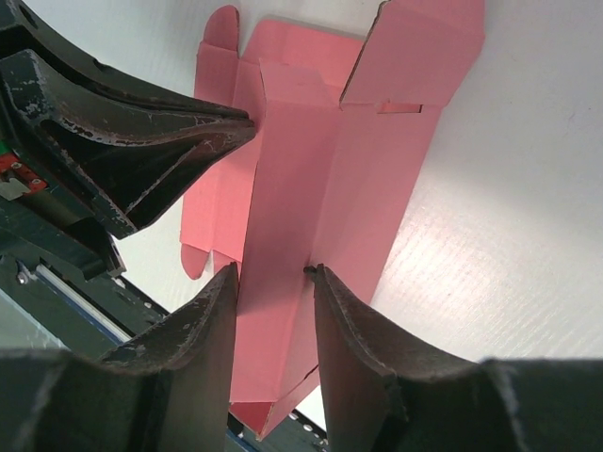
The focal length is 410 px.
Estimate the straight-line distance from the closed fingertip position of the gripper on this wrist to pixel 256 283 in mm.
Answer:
17

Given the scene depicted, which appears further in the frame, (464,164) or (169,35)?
(169,35)

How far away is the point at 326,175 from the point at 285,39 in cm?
10.2

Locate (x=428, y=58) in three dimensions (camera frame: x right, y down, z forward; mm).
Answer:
(45, -60, 148)

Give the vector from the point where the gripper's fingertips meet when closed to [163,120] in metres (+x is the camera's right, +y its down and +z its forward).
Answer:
(-0.046, -0.059, 0.011)

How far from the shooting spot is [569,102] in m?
0.160

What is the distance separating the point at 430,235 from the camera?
0.200m

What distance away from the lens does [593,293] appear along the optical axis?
0.587 ft

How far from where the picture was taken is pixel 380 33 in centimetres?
12.9

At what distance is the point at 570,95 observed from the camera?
0.159 metres

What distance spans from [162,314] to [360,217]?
204 mm

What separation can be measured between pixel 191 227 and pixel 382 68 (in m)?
0.168

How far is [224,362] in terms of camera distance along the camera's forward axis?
0.323 feet

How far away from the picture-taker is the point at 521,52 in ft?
0.525

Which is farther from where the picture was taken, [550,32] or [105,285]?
[105,285]

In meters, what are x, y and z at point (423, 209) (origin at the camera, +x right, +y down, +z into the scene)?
(0.058, -0.008, 0.197)

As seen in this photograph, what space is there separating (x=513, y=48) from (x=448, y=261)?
0.096 m

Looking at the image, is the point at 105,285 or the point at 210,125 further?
the point at 105,285

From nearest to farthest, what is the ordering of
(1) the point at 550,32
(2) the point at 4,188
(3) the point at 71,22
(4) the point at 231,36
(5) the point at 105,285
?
(2) the point at 4,188 → (1) the point at 550,32 → (4) the point at 231,36 → (3) the point at 71,22 → (5) the point at 105,285

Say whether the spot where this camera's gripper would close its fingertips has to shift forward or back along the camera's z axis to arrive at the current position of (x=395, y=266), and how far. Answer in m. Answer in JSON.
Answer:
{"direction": "forward", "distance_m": 0.064}

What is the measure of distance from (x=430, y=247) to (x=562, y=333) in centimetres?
7.0

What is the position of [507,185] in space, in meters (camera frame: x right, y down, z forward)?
(0.088, -0.017, 0.179)

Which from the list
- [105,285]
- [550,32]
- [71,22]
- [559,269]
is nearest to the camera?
[550,32]

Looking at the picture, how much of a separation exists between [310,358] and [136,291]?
0.192 meters

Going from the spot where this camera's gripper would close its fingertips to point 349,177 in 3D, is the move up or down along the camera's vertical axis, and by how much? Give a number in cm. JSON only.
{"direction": "up", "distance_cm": 3.4}

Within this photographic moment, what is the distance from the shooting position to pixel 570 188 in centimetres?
16.9

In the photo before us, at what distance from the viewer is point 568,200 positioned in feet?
0.561
